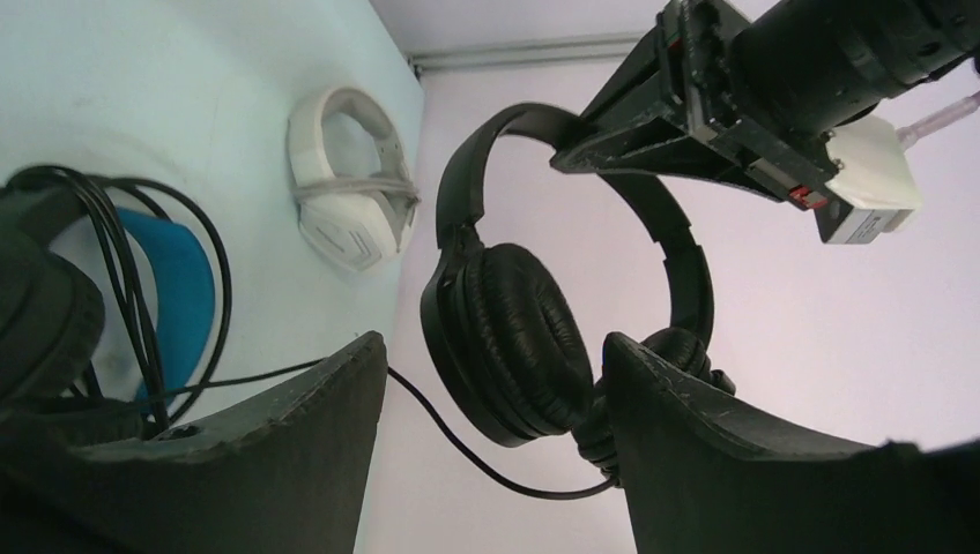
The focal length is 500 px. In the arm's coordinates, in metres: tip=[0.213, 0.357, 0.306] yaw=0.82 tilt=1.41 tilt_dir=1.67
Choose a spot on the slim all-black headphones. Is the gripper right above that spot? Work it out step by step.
Slim all-black headphones: pixel (509, 354)
Spot straight below the gripper: (2, 320)
Offset right in the picture ≈ 0.010 m
Offset up in the picture ≈ -0.007 m
Picture right, in the arm's axes = (cos(yaw), sin(yaw)) = (cos(0.82), sin(0.82)) = (0.682, 0.731)
Picture up, in the arm's axes = (-sin(yaw), cos(yaw)) = (-0.731, 0.682)
Move = offset right · picture right + offset up · picture up = 0.010 · (0.682, 0.731) + (-0.007) · (-0.731, 0.682) = (0.012, 0.003) m
Target = tip + move = (0.213, 0.357) + (0.012, 0.003) = (0.225, 0.360) m
Length of the move = √(0.012² + 0.003²) = 0.012 m
Lined up (within 0.02 m)? 0.012 < 0.02, so yes
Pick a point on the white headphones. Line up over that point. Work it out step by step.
White headphones: pixel (355, 210)
Spot straight below the gripper: (2, 320)
Offset right in the picture ≈ 0.307 m
Offset up in the picture ≈ 0.071 m
Picture right, in the arm's axes = (cos(yaw), sin(yaw)) = (cos(0.82), sin(0.82)) = (0.682, 0.731)
Picture up, in the arm's axes = (-sin(yaw), cos(yaw)) = (-0.731, 0.682)
Move = offset right · picture right + offset up · picture up = 0.307 · (0.682, 0.731) + 0.071 · (-0.731, 0.682) = (0.157, 0.273) m
Target = tip + move = (0.213, 0.357) + (0.157, 0.273) = (0.370, 0.630) m
Length of the move = √(0.157² + 0.273²) = 0.315 m
Lined up before moving (within 0.02 m)? 0.315 ≥ 0.02, so no
